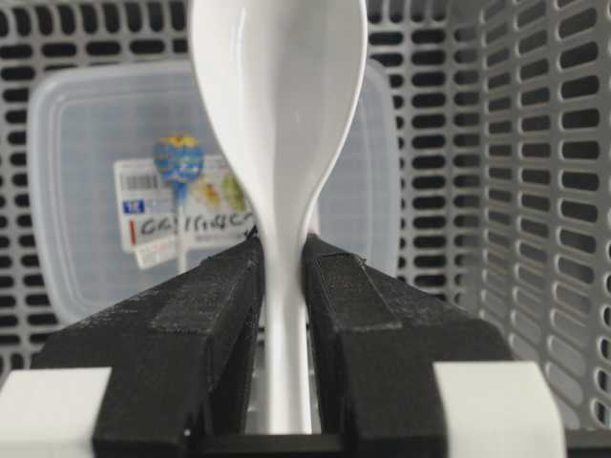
Query: Judging from the image, how far is the spot at 431,106 from the spot at 75,147 (centimetres)? Use a full sentence.
Result: The Euclidean distance from the spot at 431,106 to the spot at 75,147 measures 24.5 centimeters.
Query: Ranking the spot at 431,106 and the spot at 575,66 by distance from the camera, which comes out farther? Use a full sentence.
Result: Of the spot at 431,106 and the spot at 575,66, the one with the larger depth is the spot at 431,106.
Query: Tell me the distance from the viewpoint to the spot at 75,147. Use centimetres. Use a full sentence.
Result: Seen from the camera, the spot at 75,147 lies at a depth of 35.5 centimeters.
Query: The spot at 48,260 or the spot at 479,160: which one is nearer the camera? Use a full sentence.
Result: In the comparison between the spot at 48,260 and the spot at 479,160, the closer to the camera is the spot at 48,260.
Query: Can you tell how far the spot at 90,196 is from the camera (centimetres)? Tell me briefly.
Result: The spot at 90,196 is at a depth of 35.9 centimeters.
Query: Depth to the spot at 472,74, please. Use centimetres. Use a full sentence.
Result: In camera coordinates, the spot at 472,74 has a depth of 42.4 centimeters.
